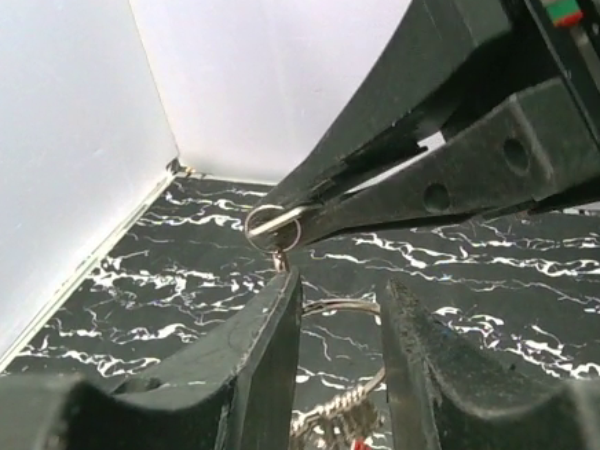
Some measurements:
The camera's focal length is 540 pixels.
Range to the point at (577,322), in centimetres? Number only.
59.4
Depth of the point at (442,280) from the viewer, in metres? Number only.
0.679
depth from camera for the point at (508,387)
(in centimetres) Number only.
7.0
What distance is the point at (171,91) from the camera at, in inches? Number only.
36.9
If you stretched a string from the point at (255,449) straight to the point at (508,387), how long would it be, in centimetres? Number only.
3.7
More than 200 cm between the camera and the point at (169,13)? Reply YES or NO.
NO.
